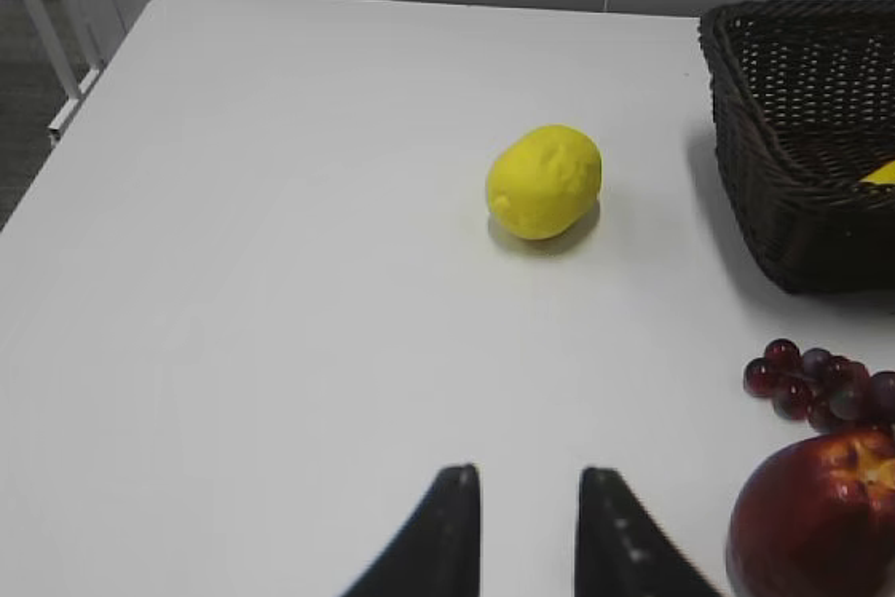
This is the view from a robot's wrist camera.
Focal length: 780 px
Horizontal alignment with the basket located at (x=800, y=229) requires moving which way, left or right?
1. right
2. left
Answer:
1
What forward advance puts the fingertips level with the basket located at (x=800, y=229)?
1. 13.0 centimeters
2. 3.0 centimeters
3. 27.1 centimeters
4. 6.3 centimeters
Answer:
3
